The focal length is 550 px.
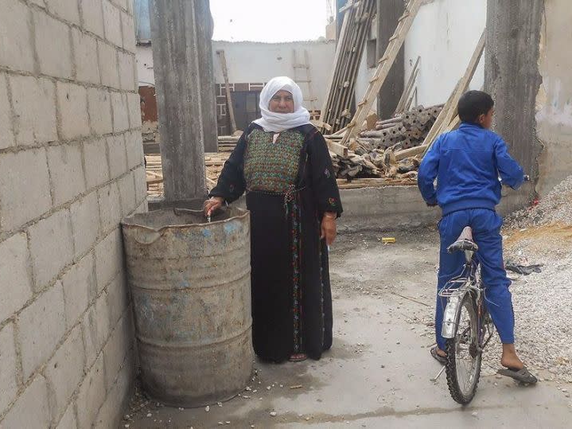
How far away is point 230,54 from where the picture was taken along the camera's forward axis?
775 inches

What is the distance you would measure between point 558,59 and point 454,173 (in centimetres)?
449

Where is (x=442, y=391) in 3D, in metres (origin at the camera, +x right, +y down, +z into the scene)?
(0.95, 1.07, 3.36)

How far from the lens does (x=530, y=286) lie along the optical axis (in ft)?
16.0

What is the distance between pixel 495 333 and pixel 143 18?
56.7ft

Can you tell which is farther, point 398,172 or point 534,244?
point 398,172

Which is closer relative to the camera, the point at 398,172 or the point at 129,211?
the point at 129,211

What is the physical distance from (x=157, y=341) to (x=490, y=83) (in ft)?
17.9

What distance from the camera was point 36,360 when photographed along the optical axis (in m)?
1.98

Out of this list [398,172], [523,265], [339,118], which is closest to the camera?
[523,265]

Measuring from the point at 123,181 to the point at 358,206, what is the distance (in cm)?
422

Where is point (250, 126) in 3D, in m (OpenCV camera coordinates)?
(-0.24, -0.60, 3.74)

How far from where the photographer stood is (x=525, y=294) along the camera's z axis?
4668 millimetres

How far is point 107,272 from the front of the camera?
9.51ft

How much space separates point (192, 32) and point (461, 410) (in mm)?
4764

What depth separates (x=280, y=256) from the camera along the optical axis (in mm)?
3660

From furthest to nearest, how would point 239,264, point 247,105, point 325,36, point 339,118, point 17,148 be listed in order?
1. point 325,36
2. point 247,105
3. point 339,118
4. point 239,264
5. point 17,148

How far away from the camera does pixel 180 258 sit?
2.96 metres

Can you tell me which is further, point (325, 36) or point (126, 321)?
point (325, 36)

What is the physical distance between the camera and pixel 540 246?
230 inches

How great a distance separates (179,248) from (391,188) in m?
4.65

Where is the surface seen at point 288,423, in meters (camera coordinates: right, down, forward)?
(0.01, 1.16, 3.07)

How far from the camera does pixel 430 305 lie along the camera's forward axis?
4813mm
